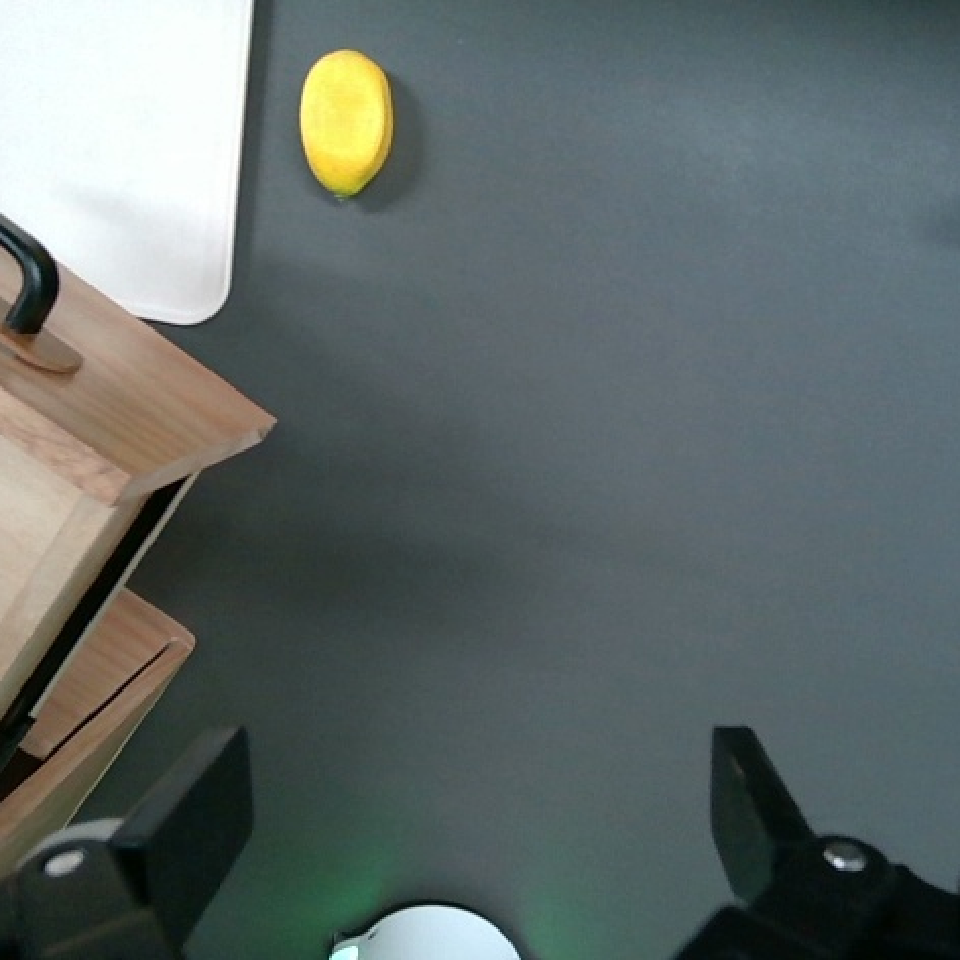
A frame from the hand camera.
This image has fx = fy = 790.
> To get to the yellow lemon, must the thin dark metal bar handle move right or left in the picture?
Right.
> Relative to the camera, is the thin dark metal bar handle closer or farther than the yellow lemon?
Closer.
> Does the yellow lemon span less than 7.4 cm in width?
Yes.
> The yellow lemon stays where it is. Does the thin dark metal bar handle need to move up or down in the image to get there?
Up.
